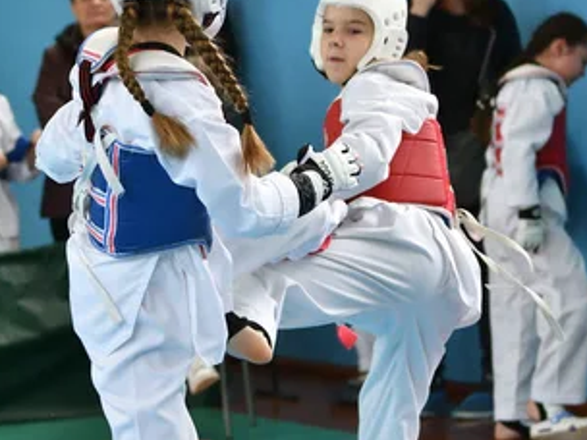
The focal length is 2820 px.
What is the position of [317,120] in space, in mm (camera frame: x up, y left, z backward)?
(467, -113, -13226)

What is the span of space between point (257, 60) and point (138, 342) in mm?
7733

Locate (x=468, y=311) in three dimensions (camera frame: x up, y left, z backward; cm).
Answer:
(-23, -44, -710)

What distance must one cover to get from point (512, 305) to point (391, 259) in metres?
4.33

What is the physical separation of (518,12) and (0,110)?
2.37 meters

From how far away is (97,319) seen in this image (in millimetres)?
6064

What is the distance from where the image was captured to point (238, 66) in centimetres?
1347

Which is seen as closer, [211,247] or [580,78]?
[211,247]

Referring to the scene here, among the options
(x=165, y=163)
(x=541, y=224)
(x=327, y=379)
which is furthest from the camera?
(x=327, y=379)

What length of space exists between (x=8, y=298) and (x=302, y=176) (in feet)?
19.6

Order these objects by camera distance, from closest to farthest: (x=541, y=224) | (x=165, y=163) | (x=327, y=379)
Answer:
1. (x=165, y=163)
2. (x=541, y=224)
3. (x=327, y=379)

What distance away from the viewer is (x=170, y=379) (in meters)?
6.02

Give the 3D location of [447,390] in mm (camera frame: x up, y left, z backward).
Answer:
(-771, -692, -12736)

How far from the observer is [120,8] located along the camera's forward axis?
6.10 m

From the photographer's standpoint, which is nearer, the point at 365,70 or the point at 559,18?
the point at 365,70

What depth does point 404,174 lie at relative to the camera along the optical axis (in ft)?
23.2

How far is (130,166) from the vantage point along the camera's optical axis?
6.00 m

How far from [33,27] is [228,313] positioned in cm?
916

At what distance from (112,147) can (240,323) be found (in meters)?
0.57

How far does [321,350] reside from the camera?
13543 millimetres

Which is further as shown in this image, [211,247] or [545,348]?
[545,348]

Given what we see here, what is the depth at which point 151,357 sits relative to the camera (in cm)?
601

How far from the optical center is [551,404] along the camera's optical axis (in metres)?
11.1
